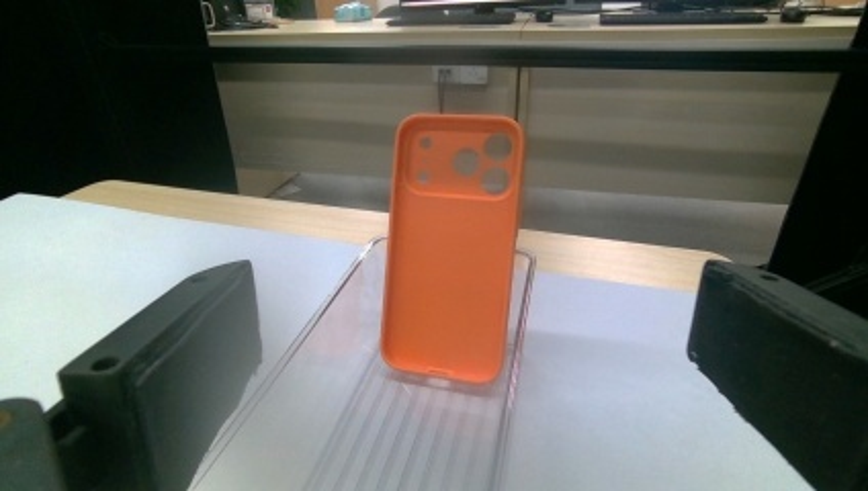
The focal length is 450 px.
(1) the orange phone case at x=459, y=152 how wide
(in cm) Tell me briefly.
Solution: The orange phone case at x=459, y=152 is roughly 7.3 cm across.
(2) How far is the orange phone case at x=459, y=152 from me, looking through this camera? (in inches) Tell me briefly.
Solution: From the lens, the orange phone case at x=459, y=152 is about 10.3 in away.
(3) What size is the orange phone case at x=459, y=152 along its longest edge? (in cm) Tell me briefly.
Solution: The overall length of the orange phone case at x=459, y=152 works out to 15.3 cm.
